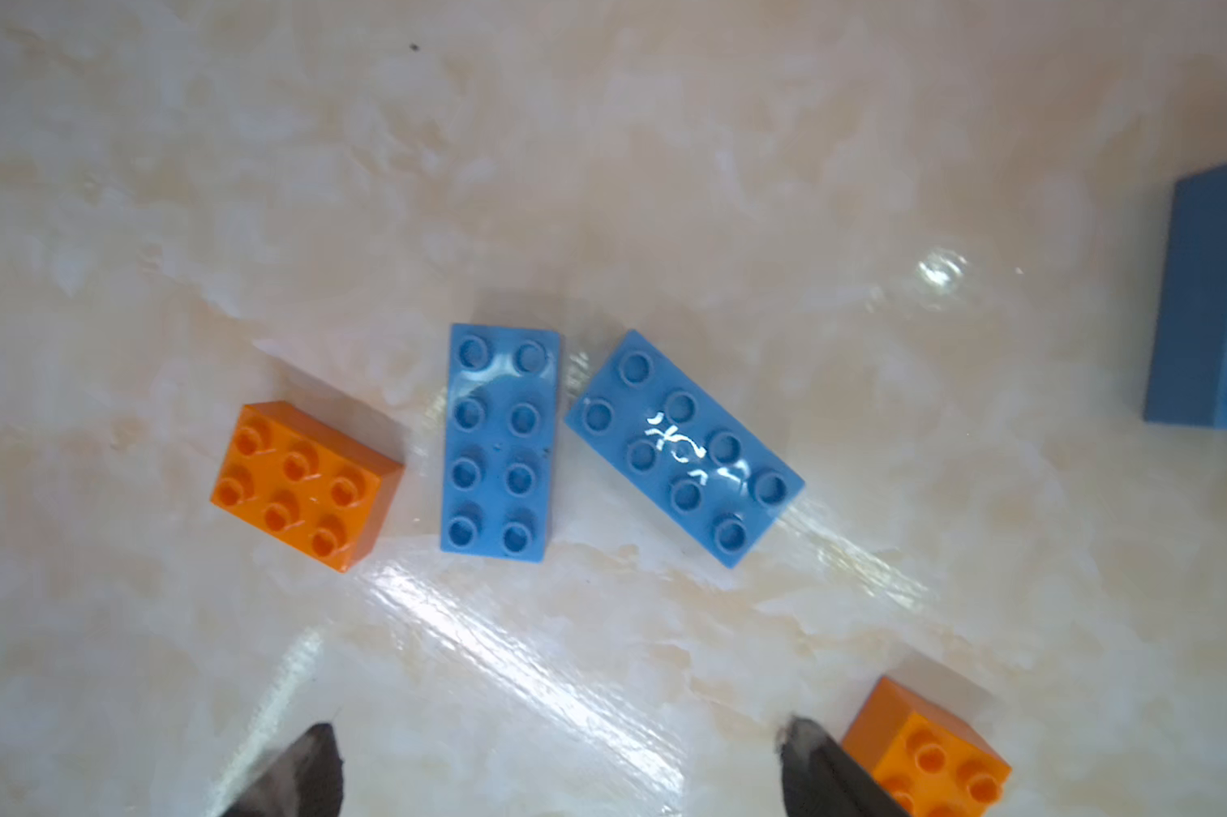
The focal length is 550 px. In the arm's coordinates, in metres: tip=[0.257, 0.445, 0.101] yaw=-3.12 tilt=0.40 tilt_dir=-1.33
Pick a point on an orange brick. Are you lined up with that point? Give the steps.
Orange brick: at (916, 747)
Going straight down, the gripper lands at: (576, 596)
Gap right in the image ≈ 0.099 m
Gap up in the image ≈ -0.033 m
Image right, in the arm's axes = (cos(yaw), sin(yaw)) = (cos(-3.12), sin(-3.12)) = (-1.000, -0.022)
Image up, in the arm's axes = (-sin(yaw), cos(yaw)) = (0.022, -1.000)
Move = gap right · image right + gap up · image up = 0.099 · (-1.000, -0.022) + (-0.033) · (0.022, -1.000) = (-0.100, 0.031) m
New position = tip + move = (0.257, 0.445) + (-0.100, 0.031) = (0.157, 0.476) m
Length of the move = √((-0.100)² + 0.031²) = 0.105 m
Lined up (within 0.02 m)? 0.105 ≥ 0.02, so no
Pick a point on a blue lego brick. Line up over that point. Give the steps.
Blue lego brick: at (645, 416)
Going straight down, the gripper lands at: (576, 596)
Gap right in the image ≈ 0.020 m
Gap up in the image ≈ 0.057 m
Image right, in the arm's axes = (cos(yaw), sin(yaw)) = (cos(-3.12), sin(-3.12)) = (-1.000, -0.022)
Image up, in the arm's axes = (-sin(yaw), cos(yaw)) = (0.022, -1.000)
Move = gap right · image right + gap up · image up = 0.020 · (-1.000, -0.022) + 0.057 · (0.022, -1.000) = (-0.019, -0.057) m
New position = tip + move = (0.257, 0.445) + (-0.019, -0.057) = (0.238, 0.388) m
Length of the move = √((-0.019)² + (-0.057)²) = 0.060 m
Lined up to begin with (within 0.02 m)? 0.060 ≥ 0.02, so no
